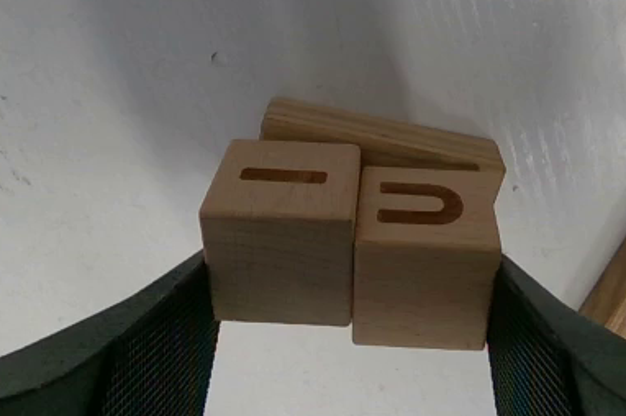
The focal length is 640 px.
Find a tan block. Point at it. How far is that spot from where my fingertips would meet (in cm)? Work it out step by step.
Where the fingertips would meet: at (353, 265), depth ~ 14.9 cm
Tan block: at (277, 213), depth ~ 12.9 cm
Forward = object depth - fingertip depth = 12.9 - 14.9 = -2.0 cm
Right of the fingertips ~ -1.4 cm
Down from the fingertips ~ -1.3 cm
Total distance = sqrt(forward**2 + right**2 + down**2) = sqrt((-2.0)**2 + (-1.4)**2 + (-1.3)**2) = 2.8 cm
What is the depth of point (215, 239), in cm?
13.1
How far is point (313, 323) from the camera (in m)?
0.145
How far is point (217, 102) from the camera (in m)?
0.159
